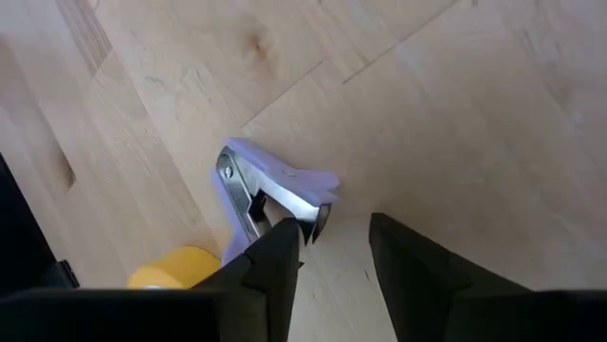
1. So is the lilac stapler remover left of the fingers, or right of them?
left
2. What's the depth to the lilac stapler remover (inches)?
4.4
3. Quick one: in the hand's frame, is the lilac stapler remover up or down from the tool line, and how far (inches)?
0.4 up
